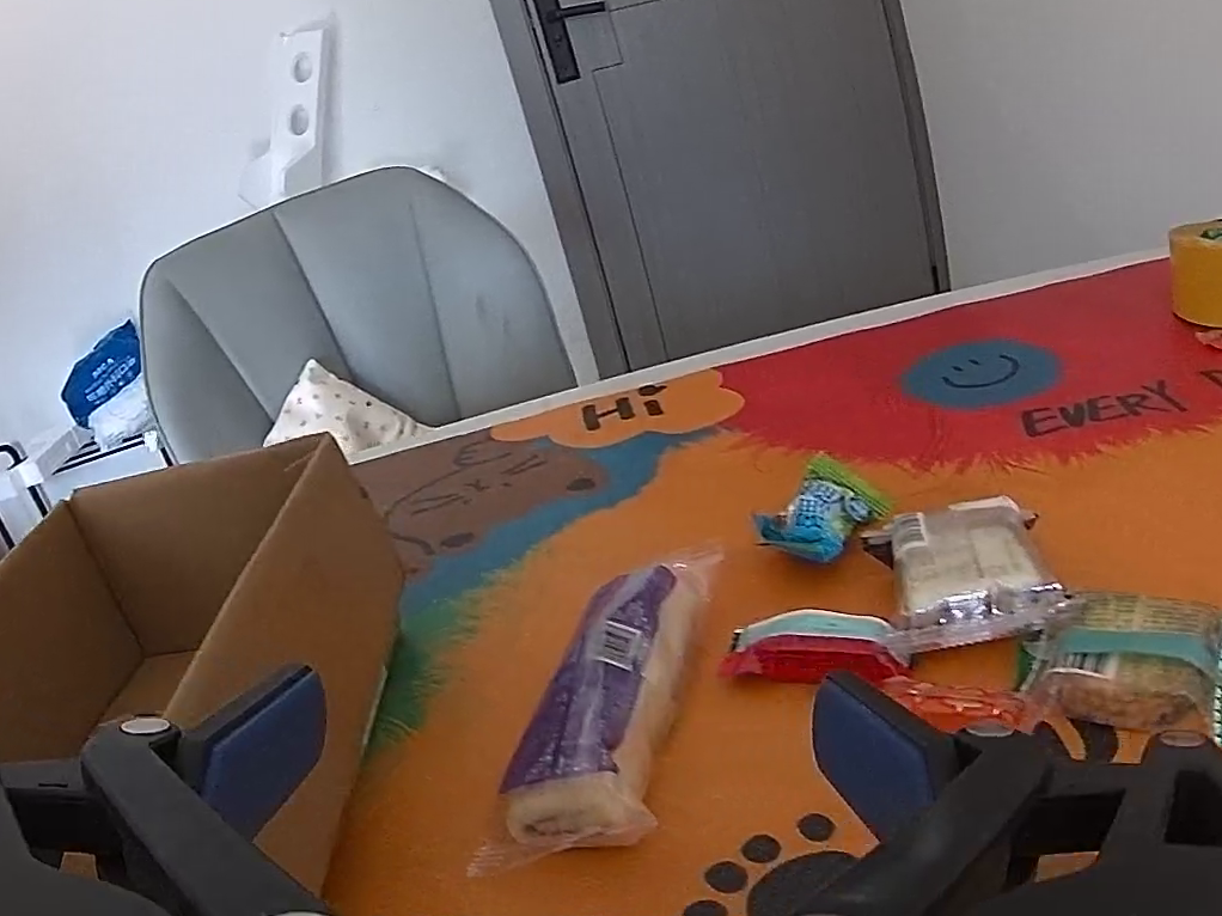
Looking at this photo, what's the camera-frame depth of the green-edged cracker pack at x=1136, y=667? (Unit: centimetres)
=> About 22.7 cm
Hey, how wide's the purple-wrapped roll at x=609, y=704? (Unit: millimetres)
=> About 43 mm
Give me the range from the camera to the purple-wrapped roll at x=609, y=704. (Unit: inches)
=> About 10.9 in
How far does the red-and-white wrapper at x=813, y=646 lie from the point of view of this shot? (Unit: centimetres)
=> About 29.4 cm
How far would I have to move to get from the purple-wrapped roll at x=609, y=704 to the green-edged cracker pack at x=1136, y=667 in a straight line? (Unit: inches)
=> About 6.6 in
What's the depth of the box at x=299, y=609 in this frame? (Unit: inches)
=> About 11.5 in
